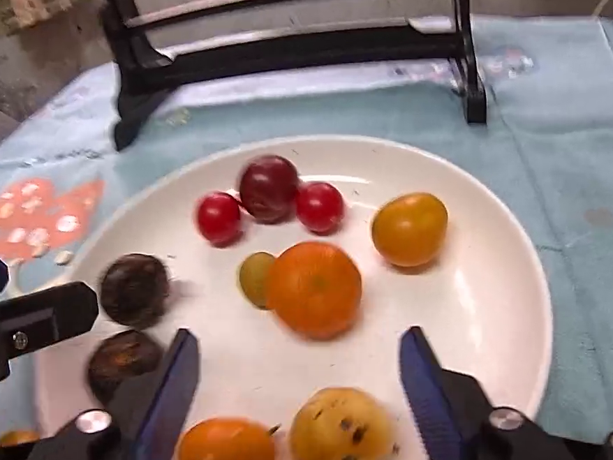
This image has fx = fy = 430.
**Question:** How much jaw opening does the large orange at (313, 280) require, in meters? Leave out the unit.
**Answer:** 0.044

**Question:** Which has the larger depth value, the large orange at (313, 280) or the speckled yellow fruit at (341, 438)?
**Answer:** large orange

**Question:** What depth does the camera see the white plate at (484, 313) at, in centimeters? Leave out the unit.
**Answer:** 19.0

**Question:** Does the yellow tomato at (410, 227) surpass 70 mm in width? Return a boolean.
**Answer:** false

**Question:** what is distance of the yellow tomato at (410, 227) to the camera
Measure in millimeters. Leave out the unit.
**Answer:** 208

